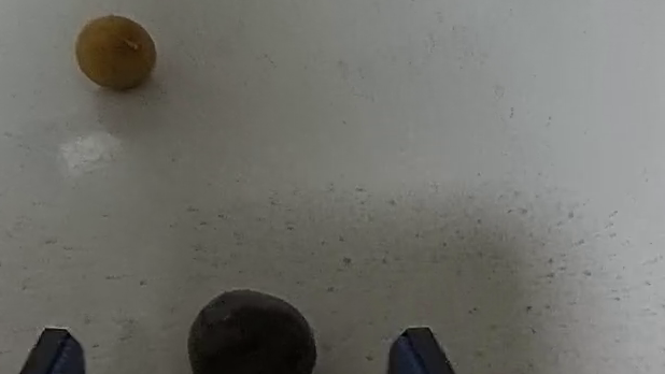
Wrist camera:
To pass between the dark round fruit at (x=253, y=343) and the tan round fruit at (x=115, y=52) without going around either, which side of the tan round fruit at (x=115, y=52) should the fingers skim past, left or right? right
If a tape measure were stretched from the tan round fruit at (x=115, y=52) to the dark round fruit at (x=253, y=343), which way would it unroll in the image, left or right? right
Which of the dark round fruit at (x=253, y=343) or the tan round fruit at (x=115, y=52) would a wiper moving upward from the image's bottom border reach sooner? the dark round fruit
